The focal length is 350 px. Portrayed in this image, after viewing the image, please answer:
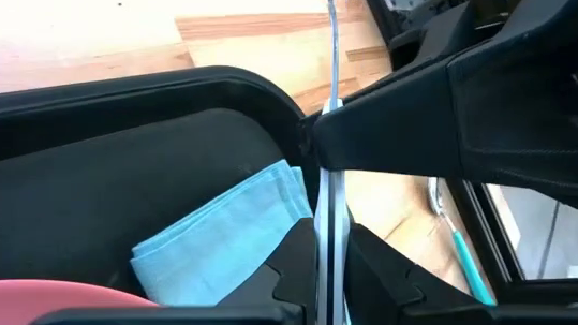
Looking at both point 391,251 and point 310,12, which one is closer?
point 391,251

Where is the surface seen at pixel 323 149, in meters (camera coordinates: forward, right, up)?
(0.090, 0.009, 0.003)

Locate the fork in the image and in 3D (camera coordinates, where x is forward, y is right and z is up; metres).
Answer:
(326, 259), at (0.089, 0.010, -0.025)

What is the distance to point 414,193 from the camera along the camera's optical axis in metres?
0.38

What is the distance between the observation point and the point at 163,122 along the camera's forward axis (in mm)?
209

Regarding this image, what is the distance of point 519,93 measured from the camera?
3.22 inches

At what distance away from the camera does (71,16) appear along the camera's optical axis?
0.20 m

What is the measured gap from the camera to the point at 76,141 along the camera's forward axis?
6.91 inches

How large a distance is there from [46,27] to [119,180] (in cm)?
8.9

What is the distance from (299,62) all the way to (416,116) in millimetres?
246

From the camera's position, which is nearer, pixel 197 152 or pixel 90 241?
pixel 90 241

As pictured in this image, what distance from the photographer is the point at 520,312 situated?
0.111ft

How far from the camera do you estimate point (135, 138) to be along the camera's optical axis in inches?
7.70

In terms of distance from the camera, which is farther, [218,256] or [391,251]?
[218,256]

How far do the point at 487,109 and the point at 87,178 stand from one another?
6.92 inches

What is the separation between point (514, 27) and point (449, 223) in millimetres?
373

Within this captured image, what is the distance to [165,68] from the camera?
0.23 metres

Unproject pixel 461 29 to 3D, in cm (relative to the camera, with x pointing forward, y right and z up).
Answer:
(12.4, 6.2, 4.8)
